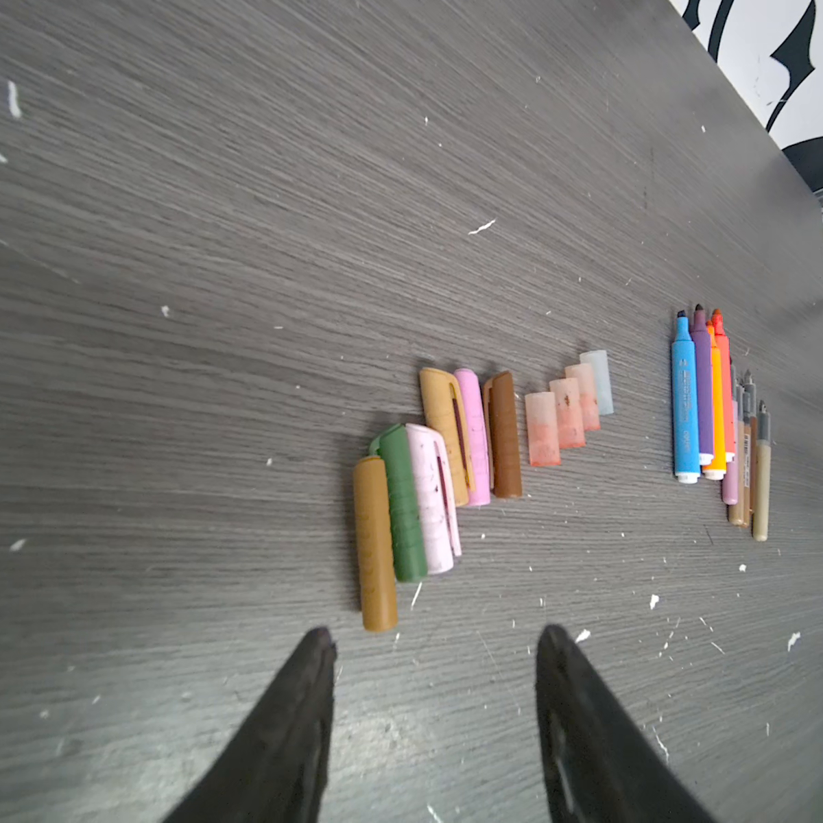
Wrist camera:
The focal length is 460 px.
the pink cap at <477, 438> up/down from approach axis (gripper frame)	down 2.4 centimetres
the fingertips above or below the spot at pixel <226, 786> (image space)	above
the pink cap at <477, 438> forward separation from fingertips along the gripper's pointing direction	11.7 centimetres
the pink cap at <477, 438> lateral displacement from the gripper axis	right 2.3 centimetres
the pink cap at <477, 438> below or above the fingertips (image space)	above
